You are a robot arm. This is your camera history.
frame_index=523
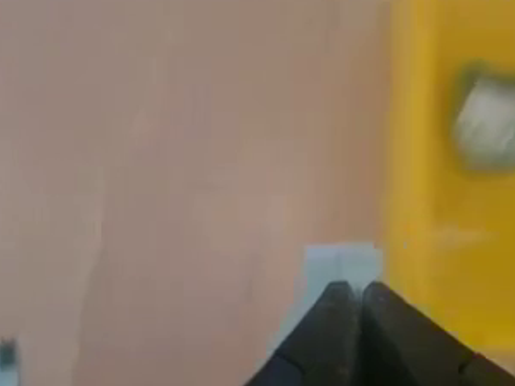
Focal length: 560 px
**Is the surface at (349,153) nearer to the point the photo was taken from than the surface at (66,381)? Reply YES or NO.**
NO.

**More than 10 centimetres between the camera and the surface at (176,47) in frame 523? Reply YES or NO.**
YES.

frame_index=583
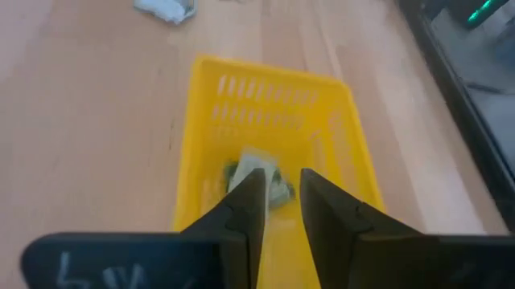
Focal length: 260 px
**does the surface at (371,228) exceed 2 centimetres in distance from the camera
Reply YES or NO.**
YES.

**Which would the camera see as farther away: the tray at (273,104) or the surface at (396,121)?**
The surface at (396,121).

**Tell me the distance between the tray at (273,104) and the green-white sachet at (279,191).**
Around 6.5 centimetres.

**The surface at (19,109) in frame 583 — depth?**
Around 17.2 centimetres.

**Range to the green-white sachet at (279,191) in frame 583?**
Around 18.3 centimetres.

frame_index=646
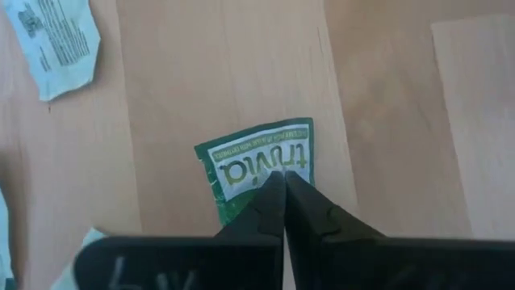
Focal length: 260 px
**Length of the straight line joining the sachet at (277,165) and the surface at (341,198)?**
Around 3.1 centimetres.

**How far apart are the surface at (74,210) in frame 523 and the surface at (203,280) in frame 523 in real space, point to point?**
Around 4.5 centimetres.

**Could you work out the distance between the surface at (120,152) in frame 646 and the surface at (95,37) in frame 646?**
Around 5.1 centimetres.

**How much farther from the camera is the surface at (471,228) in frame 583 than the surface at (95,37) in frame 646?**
12.0 centimetres.

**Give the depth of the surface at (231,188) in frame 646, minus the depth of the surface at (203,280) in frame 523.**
-6.8 centimetres.

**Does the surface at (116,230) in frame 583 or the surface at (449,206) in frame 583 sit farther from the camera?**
The surface at (449,206) in frame 583.

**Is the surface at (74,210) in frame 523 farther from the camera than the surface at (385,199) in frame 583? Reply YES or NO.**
NO.

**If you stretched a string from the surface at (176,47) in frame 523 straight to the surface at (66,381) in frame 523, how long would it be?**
Around 11.4 centimetres.

